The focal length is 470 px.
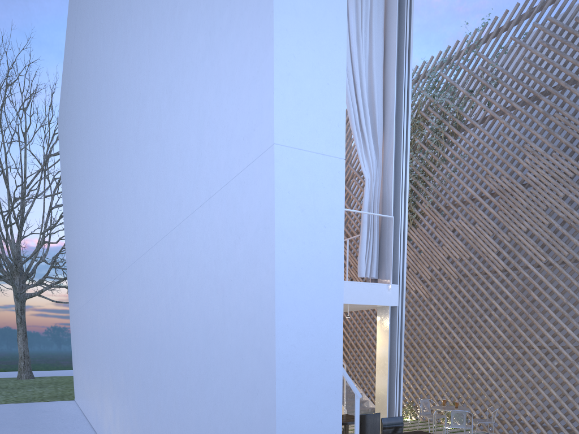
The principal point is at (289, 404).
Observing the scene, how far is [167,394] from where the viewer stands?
206 cm

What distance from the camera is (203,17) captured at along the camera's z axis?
54.0 inches

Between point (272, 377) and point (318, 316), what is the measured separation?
0.19 meters

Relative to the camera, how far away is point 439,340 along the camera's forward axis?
23.3 feet

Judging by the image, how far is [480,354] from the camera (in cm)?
497

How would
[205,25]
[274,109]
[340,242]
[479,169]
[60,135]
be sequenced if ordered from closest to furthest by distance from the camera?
[274,109], [340,242], [205,25], [479,169], [60,135]

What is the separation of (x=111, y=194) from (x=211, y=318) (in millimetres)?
2180

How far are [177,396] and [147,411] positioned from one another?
2.11ft

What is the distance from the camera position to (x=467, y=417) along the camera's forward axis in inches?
206

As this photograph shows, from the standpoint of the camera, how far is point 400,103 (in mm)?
3482

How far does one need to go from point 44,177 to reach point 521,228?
1063 cm

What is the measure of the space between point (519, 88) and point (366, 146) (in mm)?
3735

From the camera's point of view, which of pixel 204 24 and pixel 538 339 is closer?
pixel 204 24

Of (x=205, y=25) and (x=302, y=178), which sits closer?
(x=302, y=178)

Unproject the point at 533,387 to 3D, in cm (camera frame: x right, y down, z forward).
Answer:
(241, -16, 459)

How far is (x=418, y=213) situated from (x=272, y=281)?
5074 millimetres

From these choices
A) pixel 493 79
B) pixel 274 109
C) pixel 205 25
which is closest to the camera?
pixel 274 109

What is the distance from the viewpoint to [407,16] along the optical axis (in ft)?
11.1

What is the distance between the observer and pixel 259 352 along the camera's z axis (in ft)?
3.85

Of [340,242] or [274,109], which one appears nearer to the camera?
[274,109]

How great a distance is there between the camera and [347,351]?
6703 mm

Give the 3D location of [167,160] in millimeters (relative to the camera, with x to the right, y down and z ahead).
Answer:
(-476, -950, 1817)

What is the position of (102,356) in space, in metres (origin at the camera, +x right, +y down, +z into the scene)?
(-1.65, -0.42, 4.10)
